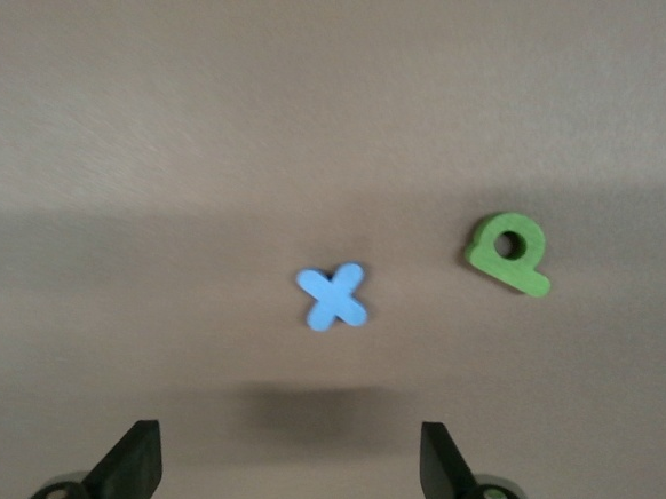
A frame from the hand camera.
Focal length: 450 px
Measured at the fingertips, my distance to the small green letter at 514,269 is 4 in.
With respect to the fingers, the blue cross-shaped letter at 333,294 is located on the right.
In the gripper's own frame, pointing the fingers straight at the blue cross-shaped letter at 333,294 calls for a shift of 1 in to the right and 2 in up.
